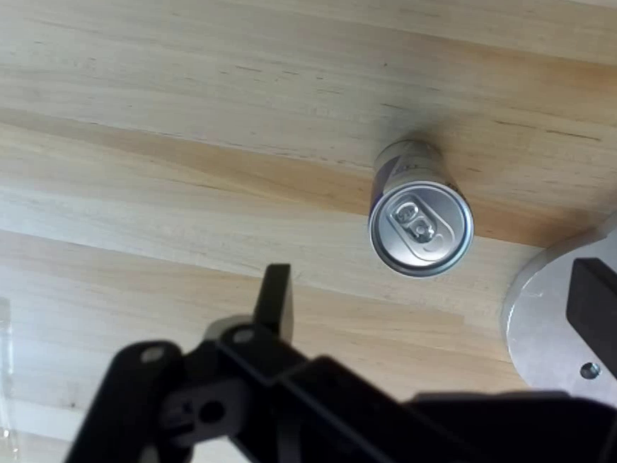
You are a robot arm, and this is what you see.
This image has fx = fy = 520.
**Could you estimate how far the point at [511, 403] is from the camera? Spell it out.**
Ten centimetres

**Now determine: the point at [144, 135] or the point at [509, 19], which is farther from the camera?**
The point at [144, 135]

**Guess how far the point at [77, 163] is from the lens. Spell it out.**
Forty-three centimetres

**Measure the point at [144, 135] to the point at [33, 229], straight line. Spell it out.**
Thirteen centimetres

**In this image, is the point at [33, 229] over 30 centimetres away from the camera?**
Yep

**In terms of distance to the camera, which is greater: the point at [606, 311] or the point at [278, 148]?**
The point at [278, 148]

